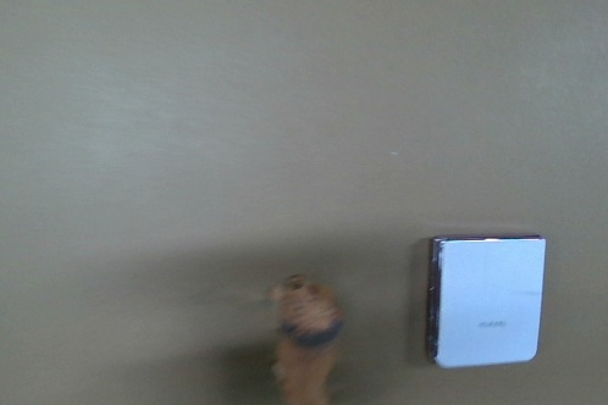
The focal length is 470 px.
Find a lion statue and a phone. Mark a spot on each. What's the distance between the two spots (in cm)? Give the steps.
Lion statue: pixel (300, 358), depth ≈ 28.8 cm
Phone: pixel (486, 300), depth ≈ 31.4 cm
Difference in the image plane ≈ 12.9 cm
Depth difference = 31.4 − 28.8 = 2.6 cm
Total distance = √(difference in the image plane² + depth difference²) = √(12.9² + 2.6²) = 13.2 cm
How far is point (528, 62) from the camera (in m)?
0.306
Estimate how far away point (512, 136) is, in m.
0.313
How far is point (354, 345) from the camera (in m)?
0.325
